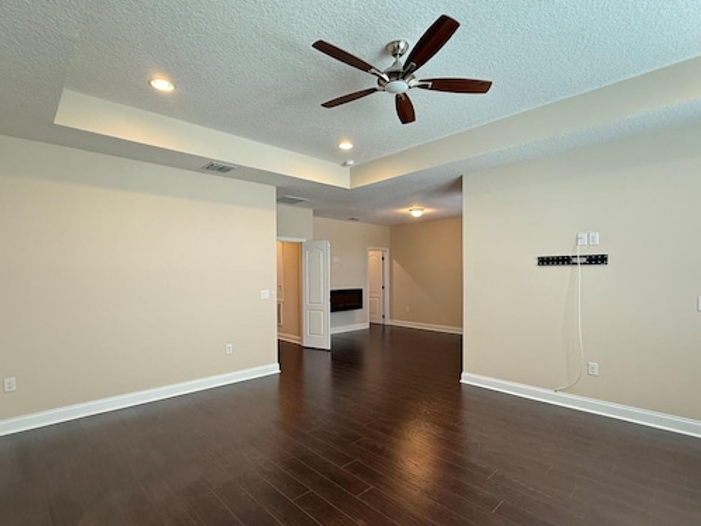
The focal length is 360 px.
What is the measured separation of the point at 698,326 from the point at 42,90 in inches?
218

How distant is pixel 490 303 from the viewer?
452cm

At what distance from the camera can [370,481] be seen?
2471mm

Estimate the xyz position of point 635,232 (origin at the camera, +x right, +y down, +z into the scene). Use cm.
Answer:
(274, -28, 351)

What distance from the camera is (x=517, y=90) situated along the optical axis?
3.23 metres

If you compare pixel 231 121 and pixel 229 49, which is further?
pixel 231 121

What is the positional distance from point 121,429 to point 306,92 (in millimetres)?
3499

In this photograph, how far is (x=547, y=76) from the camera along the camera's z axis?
300 cm

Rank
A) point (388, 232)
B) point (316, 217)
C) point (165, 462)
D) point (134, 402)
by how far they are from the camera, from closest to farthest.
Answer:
point (165, 462) → point (134, 402) → point (316, 217) → point (388, 232)

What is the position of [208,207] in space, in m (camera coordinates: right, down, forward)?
(-1.81, -0.69, 4.68)

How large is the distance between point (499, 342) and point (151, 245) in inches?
169

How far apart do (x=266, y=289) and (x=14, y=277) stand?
2.69 meters

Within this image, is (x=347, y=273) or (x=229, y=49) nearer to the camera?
(x=229, y=49)

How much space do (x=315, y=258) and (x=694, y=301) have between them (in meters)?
5.39

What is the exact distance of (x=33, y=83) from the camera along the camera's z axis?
8.21 ft

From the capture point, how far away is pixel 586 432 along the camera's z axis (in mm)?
3224

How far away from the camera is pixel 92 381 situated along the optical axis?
12.1 ft

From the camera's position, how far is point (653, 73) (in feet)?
9.65

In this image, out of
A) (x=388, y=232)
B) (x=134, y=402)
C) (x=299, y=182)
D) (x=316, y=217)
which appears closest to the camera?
(x=134, y=402)

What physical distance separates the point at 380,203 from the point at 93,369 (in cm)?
487

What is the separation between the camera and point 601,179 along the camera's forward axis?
3.72 m

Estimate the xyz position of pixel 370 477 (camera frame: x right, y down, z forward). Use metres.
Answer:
(0.14, 1.54, 2.52)

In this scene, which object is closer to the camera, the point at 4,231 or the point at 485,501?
the point at 485,501
